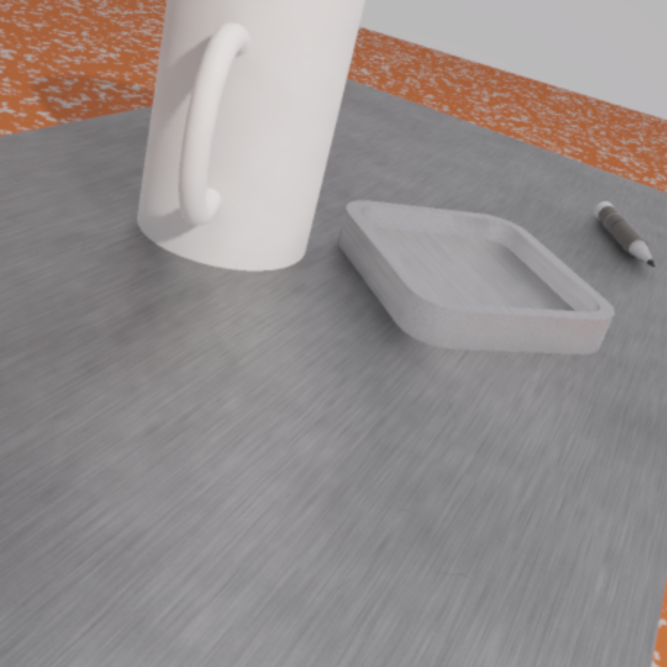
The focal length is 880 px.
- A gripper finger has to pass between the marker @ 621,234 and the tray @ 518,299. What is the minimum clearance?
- 8.6 centimeters
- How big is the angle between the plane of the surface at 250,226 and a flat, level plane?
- 90 deg
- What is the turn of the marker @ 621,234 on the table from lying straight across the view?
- 86 deg
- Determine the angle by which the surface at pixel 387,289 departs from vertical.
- 0 deg
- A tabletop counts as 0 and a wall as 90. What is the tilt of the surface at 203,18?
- 90 deg
